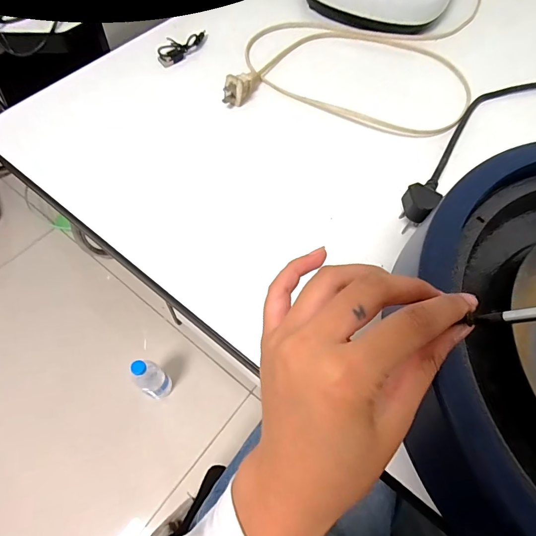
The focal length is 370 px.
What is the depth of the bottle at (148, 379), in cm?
85.5
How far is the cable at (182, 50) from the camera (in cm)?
42.2
